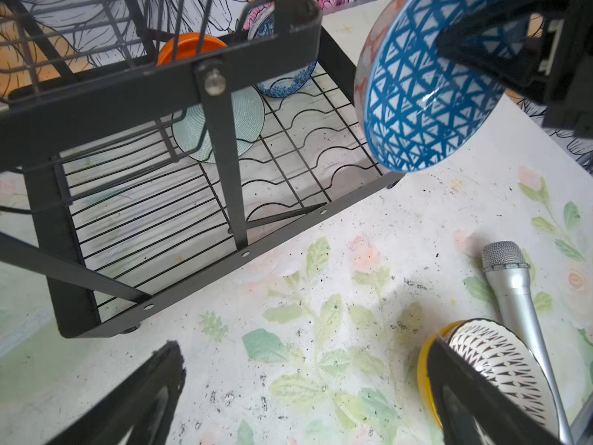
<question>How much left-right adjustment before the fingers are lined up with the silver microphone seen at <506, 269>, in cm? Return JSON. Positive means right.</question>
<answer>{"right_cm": 25.1}</answer>
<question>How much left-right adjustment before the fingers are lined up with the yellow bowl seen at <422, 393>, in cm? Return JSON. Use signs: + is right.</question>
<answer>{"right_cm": 11.9}</answer>
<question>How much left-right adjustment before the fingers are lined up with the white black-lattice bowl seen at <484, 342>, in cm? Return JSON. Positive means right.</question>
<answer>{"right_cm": 18.9}</answer>
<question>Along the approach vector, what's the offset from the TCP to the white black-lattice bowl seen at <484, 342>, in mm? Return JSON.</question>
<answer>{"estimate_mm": 114}</answer>
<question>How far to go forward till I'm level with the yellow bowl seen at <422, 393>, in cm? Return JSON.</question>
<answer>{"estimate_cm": 8.6}</answer>
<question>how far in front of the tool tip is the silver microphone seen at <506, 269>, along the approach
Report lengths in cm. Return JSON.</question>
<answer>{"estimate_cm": 18.2}</answer>
